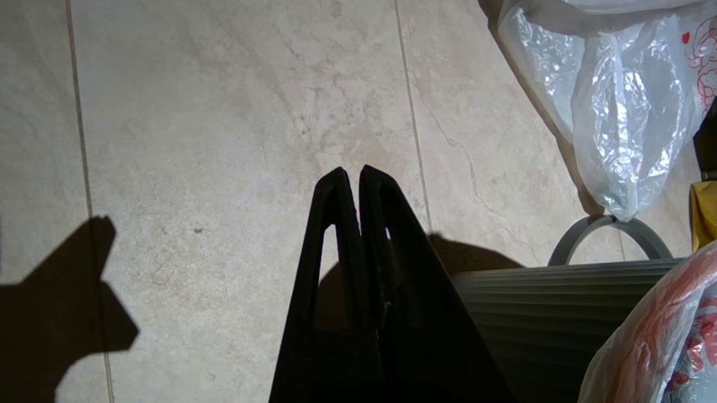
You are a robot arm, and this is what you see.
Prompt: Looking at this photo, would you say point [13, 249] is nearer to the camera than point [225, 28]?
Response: Yes

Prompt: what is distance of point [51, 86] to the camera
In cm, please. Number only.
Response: 32.3

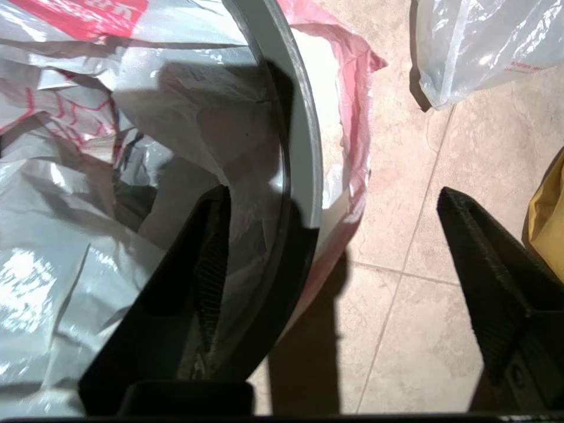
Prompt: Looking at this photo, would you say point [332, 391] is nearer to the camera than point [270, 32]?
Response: No

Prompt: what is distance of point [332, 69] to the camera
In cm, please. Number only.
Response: 15.3

